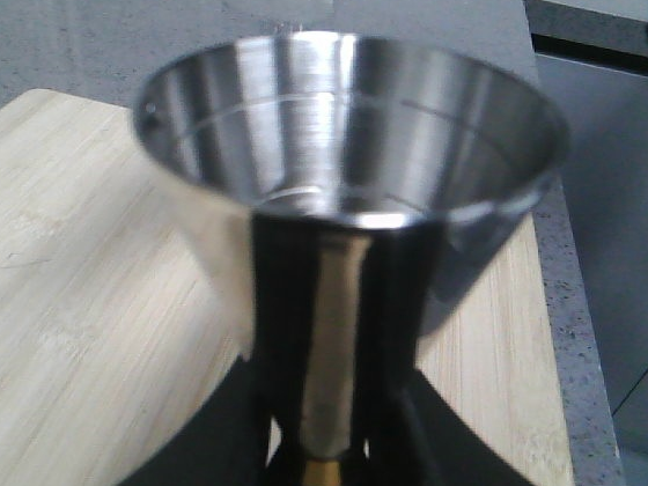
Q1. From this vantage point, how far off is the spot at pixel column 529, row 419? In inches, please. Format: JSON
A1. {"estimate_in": 7.7}

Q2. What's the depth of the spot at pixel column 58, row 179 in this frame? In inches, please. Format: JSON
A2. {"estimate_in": 10.2}

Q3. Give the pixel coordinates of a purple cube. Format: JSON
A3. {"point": null}

